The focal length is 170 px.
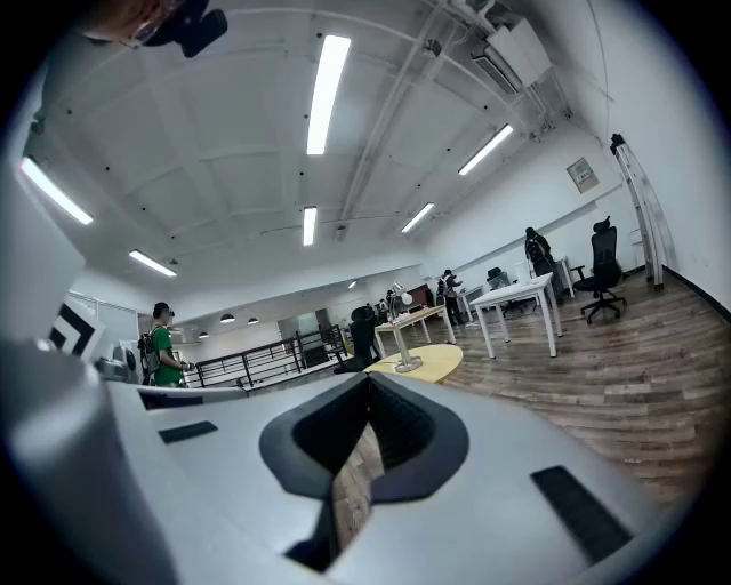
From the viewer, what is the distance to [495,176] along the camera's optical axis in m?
3.08

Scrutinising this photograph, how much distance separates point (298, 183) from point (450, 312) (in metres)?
4.58

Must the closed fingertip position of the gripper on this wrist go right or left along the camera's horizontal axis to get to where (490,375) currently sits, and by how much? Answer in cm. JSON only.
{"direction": "right", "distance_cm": 132.9}

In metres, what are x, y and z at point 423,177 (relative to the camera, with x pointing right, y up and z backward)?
(1.249, 2.491, -3.405)

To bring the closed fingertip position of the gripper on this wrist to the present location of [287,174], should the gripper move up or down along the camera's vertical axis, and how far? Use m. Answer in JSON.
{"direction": "up", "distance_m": 2.072}

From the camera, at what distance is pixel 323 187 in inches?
126.33

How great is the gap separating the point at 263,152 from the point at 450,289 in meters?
4.83

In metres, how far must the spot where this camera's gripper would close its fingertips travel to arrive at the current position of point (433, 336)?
4.34

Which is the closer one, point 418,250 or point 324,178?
point 324,178

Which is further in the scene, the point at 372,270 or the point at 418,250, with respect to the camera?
the point at 418,250

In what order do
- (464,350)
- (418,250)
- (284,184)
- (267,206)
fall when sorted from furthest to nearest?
(418,250)
(267,206)
(284,184)
(464,350)

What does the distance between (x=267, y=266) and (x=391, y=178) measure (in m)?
3.80

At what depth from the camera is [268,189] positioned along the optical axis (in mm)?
2806

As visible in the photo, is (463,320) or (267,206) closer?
(267,206)

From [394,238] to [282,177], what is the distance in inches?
163.53

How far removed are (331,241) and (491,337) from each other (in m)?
4.70

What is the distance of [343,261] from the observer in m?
5.14

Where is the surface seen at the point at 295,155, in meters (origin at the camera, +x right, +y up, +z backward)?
(-1.176, 2.151, -2.283)

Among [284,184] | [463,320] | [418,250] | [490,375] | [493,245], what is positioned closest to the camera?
[490,375]

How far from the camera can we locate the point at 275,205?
3.25m

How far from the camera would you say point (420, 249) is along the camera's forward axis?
6072mm

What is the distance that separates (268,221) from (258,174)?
53.80 inches

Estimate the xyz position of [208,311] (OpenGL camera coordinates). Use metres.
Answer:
(-4.132, -0.601, -3.529)

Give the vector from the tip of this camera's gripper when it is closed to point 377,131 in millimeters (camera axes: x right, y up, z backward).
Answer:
(164, 2543, -2087)

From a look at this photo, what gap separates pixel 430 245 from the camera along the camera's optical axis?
18.354ft

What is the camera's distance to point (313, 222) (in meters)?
2.89

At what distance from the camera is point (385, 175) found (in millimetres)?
3184
